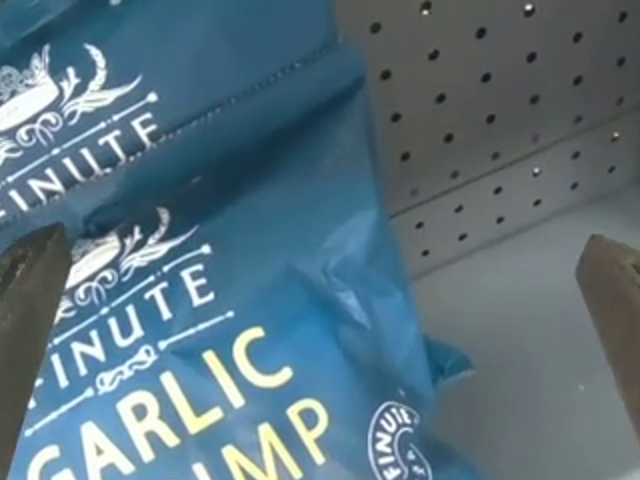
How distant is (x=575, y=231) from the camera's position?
395 millimetres

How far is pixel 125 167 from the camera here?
0.214 m

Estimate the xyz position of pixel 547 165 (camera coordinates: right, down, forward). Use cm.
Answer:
(12.5, -4.1, 37.6)

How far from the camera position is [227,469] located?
0.175 m

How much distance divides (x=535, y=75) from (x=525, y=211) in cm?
8.4

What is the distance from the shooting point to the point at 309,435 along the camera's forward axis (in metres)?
0.184

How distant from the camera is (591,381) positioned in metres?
0.338

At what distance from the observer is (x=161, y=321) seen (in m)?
0.185

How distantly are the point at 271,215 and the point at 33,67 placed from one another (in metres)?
0.087

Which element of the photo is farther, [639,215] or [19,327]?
[639,215]

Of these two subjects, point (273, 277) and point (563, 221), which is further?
point (563, 221)

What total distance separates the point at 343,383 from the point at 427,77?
17.7cm

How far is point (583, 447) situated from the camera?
1.031 feet

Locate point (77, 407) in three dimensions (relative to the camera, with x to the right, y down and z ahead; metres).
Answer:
(-0.070, 0.048, 0.183)

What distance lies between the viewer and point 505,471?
31.2cm

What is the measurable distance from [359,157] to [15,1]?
12.1cm

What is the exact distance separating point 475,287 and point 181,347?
235mm

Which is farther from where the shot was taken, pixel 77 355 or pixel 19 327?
pixel 77 355

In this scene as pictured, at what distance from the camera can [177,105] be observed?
0.713ft

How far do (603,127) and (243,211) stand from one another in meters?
0.251

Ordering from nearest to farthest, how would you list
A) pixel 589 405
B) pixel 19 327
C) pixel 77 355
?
pixel 19 327
pixel 77 355
pixel 589 405

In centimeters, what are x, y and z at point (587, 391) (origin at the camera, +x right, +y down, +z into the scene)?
(13.4, 7.6, 33.5)

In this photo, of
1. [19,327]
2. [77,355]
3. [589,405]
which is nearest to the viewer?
[19,327]
